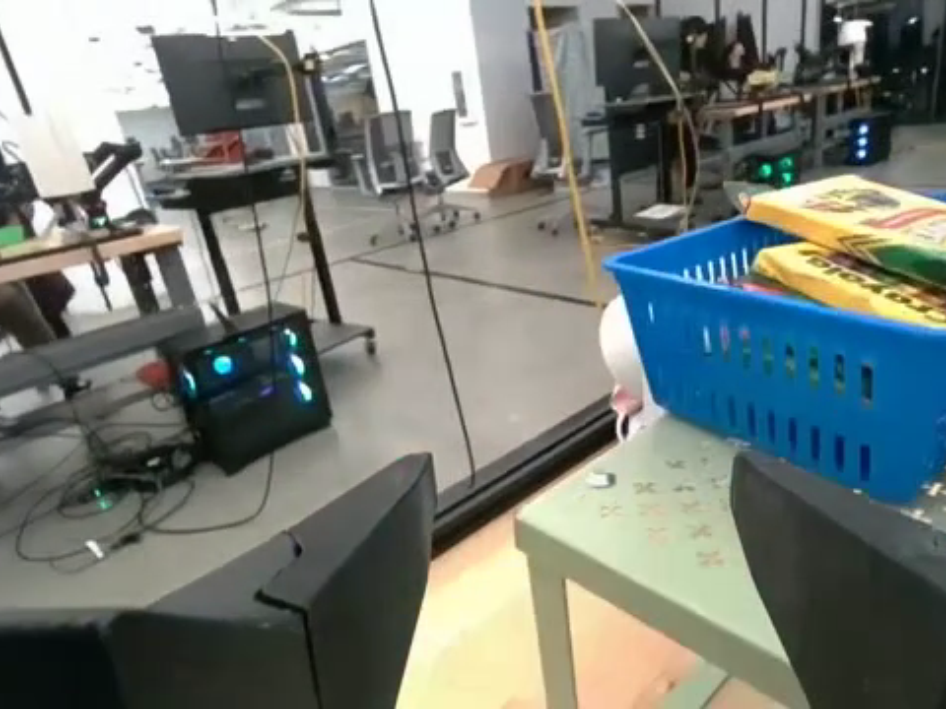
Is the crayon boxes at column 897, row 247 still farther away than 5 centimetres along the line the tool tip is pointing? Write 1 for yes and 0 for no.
1
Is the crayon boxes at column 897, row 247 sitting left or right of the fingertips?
right
